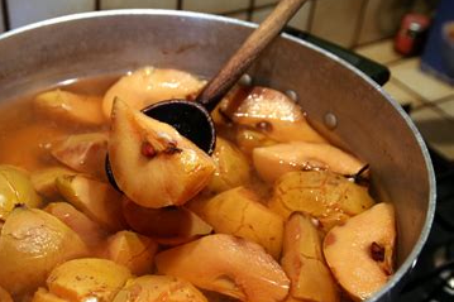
Can u tell how long the cooked quince piece at (228,269) is
[a] 180mm
[b] 84mm
b

Tell me how far into the scene the cooked quince piece at (228,269) sits, measured from the camera.
[a] 655mm
[b] 460mm
a

